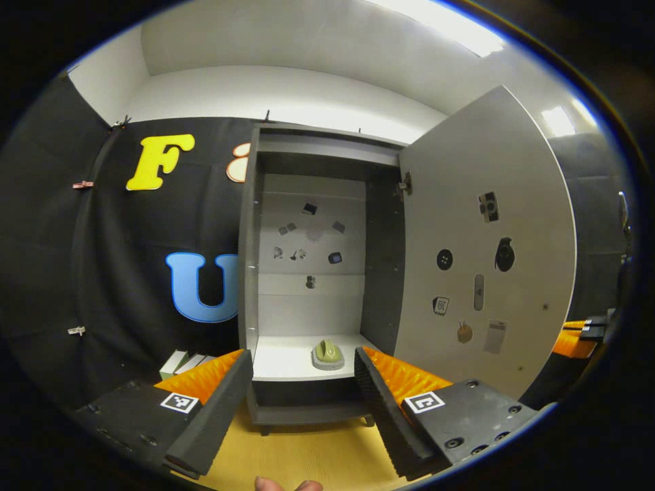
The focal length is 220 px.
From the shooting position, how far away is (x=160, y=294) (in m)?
0.66

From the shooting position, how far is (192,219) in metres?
0.74

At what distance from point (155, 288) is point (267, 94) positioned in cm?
126.4

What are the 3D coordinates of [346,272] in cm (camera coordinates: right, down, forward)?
(7.2, 11.1, 78.5)

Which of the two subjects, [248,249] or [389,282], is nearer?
[248,249]

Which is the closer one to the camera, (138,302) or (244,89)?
(138,302)

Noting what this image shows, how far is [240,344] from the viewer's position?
1.236ft

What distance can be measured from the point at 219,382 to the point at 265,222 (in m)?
0.68

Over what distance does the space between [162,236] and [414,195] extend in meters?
0.89

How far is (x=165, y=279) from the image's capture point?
0.68 m

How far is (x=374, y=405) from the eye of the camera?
84 millimetres

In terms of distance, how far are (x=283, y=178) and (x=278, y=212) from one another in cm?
15.0

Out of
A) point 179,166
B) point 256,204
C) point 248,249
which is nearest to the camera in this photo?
point 248,249

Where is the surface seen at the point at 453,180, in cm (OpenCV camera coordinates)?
(24.5, -14.0, 35.3)

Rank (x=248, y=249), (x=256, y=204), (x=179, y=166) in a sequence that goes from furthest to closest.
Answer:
(x=179, y=166) > (x=256, y=204) > (x=248, y=249)

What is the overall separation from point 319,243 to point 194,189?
577 millimetres

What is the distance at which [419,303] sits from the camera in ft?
1.42

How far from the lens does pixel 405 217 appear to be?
527mm

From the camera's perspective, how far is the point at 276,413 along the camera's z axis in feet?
1.39

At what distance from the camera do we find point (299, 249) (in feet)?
2.46

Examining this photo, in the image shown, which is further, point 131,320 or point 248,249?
point 131,320

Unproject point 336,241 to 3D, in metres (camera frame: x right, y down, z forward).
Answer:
(0.034, -0.015, 0.787)

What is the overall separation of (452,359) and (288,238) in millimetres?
632
